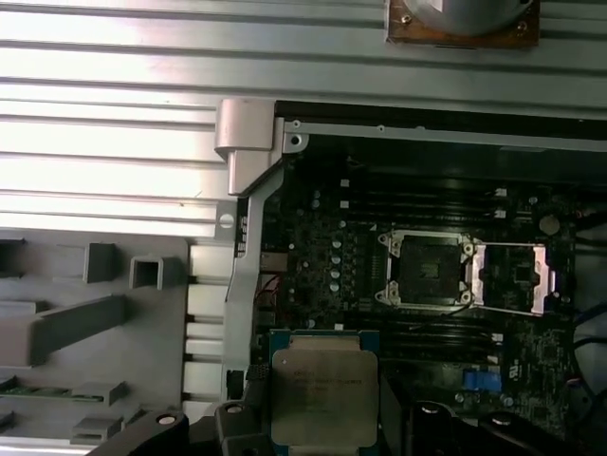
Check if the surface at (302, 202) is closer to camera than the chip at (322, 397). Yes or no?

No.

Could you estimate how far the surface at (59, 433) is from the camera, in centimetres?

I'd estimate 37.6 centimetres.

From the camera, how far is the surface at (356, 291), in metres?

About 0.361 metres.

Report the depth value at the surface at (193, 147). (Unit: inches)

Its depth is about 15.5 inches.

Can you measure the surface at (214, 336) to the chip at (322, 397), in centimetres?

About 26.0 centimetres apart.

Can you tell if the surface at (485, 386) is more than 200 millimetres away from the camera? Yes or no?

Yes.

